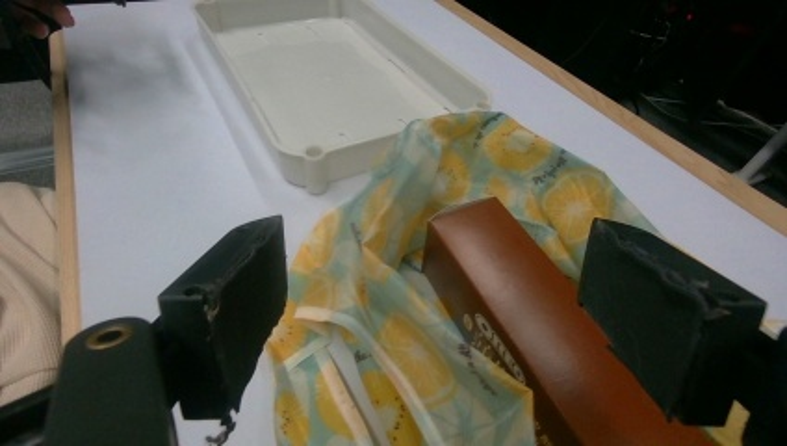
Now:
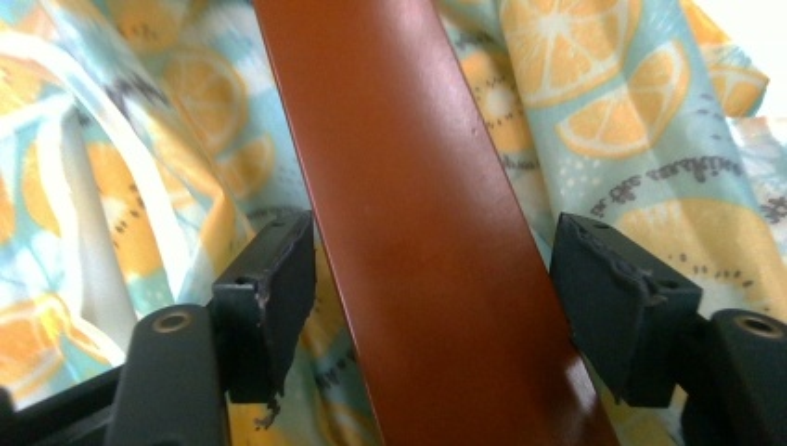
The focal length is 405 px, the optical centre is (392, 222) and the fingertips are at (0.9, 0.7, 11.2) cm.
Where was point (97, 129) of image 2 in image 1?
[371, 361]
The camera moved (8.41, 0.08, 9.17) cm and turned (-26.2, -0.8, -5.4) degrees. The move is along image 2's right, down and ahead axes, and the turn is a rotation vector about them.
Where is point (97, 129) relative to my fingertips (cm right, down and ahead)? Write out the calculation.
Same point in image 1: (371, 361)
Lens distortion: small
Corrected for the turn = (371, 361) rotated by (26.2, 0.8, 5.4) degrees = (374, 168)
Disparity in x = 374 − 97 = 277 px
Pixels from centre = 374 − 392 = -18 px
Depth = (focal length × move right − pixels from centre × move ahead) / disparity = (405 × 8.41 − (-18) × 9.17) / 277 = (3406.05 − (-165.06)) / 277 = 3571.11 / 277 = 12.9 cm
Right of the camera = (x − centre x) × depth / focal length = (97 − 392) × 12.9 / 405 = -9.4 cm
Down from the camera = (y − centre y) × depth / focal length = (129 − 222) × 12.9 / 405 = -3.0 cm
From the fingertips = (right, down, depth) − fingertips = (-9.4, -3.0, 12.9) − (0.9, 0.7, 11.2) = (-10.3, -3.7, 1.7) cm
Is that point where the fingertips would close? no
